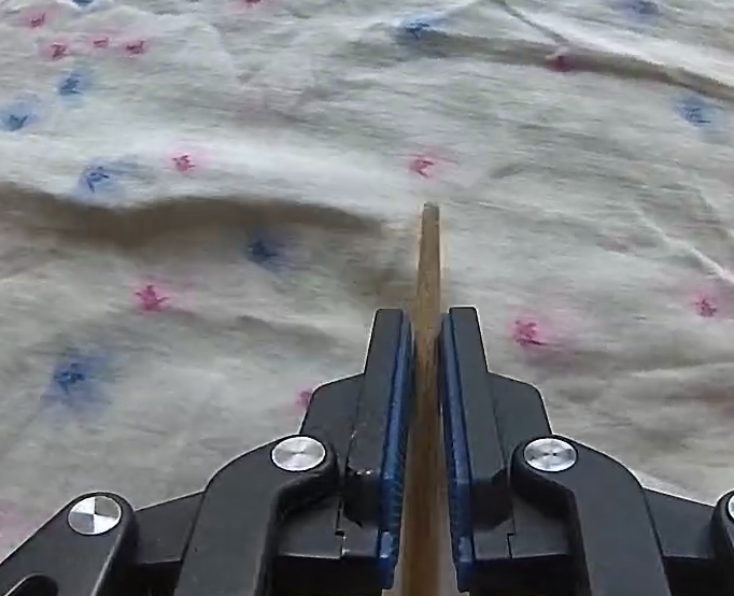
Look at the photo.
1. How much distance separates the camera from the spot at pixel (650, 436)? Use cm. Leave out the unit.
13.4
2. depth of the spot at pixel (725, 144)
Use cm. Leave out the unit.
16.2
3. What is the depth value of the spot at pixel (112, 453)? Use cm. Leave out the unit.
12.9
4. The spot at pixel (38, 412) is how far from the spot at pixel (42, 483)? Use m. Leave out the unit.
0.016
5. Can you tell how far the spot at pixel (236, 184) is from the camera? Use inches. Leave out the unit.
6.0
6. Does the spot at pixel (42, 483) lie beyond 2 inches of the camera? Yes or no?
Yes.
